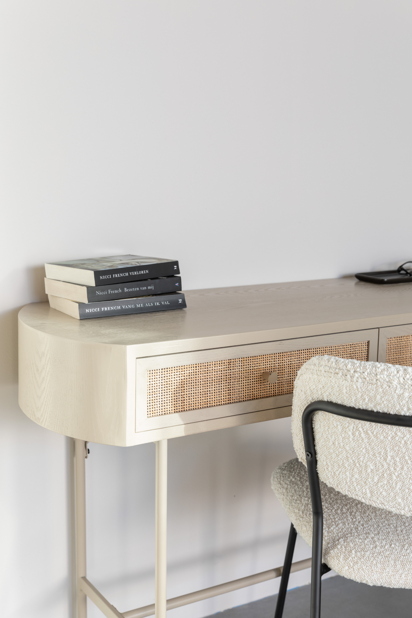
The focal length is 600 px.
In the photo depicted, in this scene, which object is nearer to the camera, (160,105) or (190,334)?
(190,334)

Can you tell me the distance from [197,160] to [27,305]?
1.77ft

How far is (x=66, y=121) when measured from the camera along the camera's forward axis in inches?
50.5

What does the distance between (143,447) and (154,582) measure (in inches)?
14.1

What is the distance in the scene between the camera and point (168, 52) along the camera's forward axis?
1.38 meters

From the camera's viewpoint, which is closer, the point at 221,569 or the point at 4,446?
the point at 4,446

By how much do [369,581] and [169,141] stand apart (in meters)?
1.01

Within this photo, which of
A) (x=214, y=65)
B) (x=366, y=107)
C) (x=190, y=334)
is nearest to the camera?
(x=190, y=334)

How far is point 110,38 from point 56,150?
0.90 ft

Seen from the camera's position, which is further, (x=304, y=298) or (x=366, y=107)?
(x=366, y=107)

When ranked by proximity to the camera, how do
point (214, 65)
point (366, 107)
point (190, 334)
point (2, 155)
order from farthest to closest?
point (366, 107)
point (214, 65)
point (2, 155)
point (190, 334)

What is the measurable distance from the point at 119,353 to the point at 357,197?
1.08m

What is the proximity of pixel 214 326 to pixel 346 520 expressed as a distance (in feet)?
1.35

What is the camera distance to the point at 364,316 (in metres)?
1.21

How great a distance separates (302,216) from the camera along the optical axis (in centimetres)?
166

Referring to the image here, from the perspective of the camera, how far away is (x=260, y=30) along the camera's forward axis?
1.51m

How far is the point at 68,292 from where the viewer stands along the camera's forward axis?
1.16 m

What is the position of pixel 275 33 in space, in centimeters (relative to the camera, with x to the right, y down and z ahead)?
(17, -70, 153)

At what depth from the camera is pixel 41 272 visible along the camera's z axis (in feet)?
4.27

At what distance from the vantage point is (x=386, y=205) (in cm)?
182

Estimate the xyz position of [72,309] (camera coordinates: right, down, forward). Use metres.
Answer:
(-0.25, 0.00, 1.13)

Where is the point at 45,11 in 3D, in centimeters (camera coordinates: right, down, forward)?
(-33, -61, 123)

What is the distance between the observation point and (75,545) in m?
1.40
